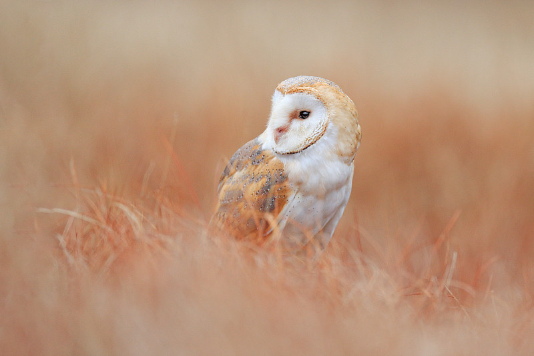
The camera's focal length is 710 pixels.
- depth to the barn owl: 0.705 metres
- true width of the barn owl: 0.114 metres
